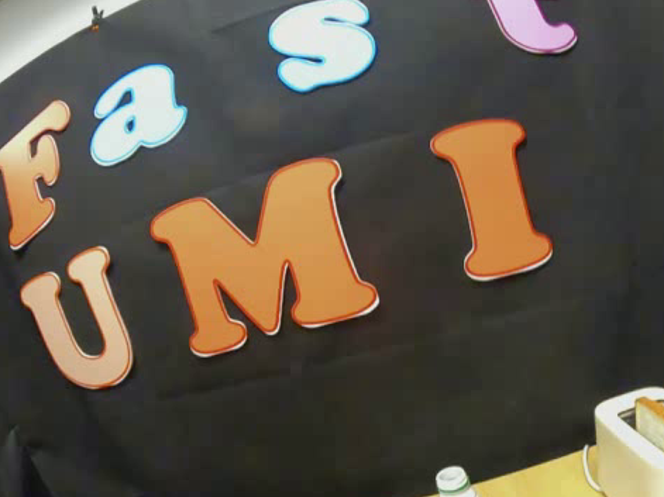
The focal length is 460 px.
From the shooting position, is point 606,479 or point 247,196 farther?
point 247,196

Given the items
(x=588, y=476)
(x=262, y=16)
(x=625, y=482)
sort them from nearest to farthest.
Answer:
(x=625, y=482) < (x=588, y=476) < (x=262, y=16)

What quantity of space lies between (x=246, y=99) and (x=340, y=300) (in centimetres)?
46.6

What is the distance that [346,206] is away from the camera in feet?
2.545

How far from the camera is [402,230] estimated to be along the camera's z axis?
764 mm

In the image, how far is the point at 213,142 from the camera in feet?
2.714

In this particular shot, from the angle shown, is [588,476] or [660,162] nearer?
[588,476]

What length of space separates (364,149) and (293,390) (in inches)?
19.63

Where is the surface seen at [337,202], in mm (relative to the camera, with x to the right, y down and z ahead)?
(8, -91, 778)

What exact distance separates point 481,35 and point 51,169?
953mm

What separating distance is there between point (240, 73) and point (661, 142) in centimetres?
83.9

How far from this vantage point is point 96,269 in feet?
2.872

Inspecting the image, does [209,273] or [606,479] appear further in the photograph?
[209,273]

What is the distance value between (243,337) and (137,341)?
0.798 feet

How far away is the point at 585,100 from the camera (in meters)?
0.747

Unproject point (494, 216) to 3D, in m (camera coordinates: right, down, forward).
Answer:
(0.273, -0.069, 0.745)

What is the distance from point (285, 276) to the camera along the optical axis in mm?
790

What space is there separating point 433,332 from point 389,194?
279 mm

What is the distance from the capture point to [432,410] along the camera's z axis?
74.7 centimetres

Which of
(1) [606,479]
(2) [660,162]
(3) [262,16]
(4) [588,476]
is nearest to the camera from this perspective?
(1) [606,479]

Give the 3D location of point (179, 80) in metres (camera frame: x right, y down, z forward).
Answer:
(-0.324, -0.400, 0.845)

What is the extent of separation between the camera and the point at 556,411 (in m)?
0.720

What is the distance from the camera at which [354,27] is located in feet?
2.637
